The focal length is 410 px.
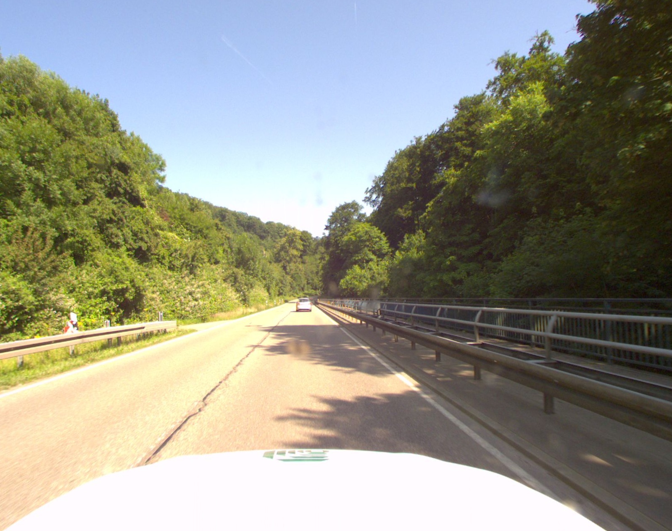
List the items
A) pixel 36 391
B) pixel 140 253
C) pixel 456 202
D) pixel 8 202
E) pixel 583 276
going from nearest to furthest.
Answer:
pixel 36 391
pixel 8 202
pixel 583 276
pixel 140 253
pixel 456 202

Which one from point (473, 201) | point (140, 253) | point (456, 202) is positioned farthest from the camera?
point (473, 201)

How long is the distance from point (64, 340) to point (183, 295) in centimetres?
1866

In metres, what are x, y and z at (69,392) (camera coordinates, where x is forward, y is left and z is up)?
(5.37, 3.85, -1.80)

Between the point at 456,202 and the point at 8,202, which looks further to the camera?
the point at 456,202

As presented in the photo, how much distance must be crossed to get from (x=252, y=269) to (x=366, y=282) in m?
25.9

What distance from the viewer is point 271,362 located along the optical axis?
8433 mm

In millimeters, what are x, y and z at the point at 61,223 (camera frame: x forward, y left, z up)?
(18456, 13261, 1988)

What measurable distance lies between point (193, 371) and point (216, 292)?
27218mm

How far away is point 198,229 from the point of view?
4128cm

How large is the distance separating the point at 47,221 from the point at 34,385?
1520cm

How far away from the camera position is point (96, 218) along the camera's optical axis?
23.9 m

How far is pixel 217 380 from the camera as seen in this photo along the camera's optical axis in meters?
6.44

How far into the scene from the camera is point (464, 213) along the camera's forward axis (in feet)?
129

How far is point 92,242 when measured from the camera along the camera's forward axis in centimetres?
2194

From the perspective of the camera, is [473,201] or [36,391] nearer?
[36,391]

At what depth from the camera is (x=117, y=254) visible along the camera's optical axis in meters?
25.2

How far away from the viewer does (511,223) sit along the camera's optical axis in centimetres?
3356

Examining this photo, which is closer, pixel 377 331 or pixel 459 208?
pixel 377 331

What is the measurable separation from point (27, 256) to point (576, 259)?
21.7 m

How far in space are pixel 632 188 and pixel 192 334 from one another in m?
15.4

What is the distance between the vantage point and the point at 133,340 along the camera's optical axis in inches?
512

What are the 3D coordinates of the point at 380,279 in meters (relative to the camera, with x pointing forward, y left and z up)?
(64.38, -6.47, -2.31)
